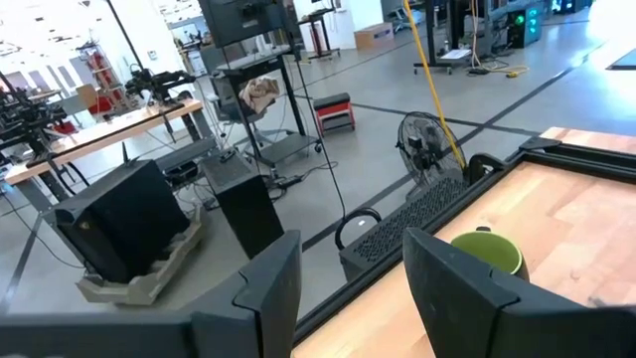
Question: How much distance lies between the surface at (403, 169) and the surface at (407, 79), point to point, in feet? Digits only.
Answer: 8.3

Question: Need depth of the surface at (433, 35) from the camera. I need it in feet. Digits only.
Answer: 17.1

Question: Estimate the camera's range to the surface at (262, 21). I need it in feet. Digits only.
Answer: 7.8

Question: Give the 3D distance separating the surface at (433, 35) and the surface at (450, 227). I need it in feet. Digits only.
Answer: 18.0

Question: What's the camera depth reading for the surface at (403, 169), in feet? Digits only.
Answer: 8.3

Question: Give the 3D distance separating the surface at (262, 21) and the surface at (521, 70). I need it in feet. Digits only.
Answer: 10.5

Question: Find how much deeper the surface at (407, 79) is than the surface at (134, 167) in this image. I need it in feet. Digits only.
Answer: 8.4

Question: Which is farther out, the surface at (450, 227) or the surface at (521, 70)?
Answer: surface at (521, 70)

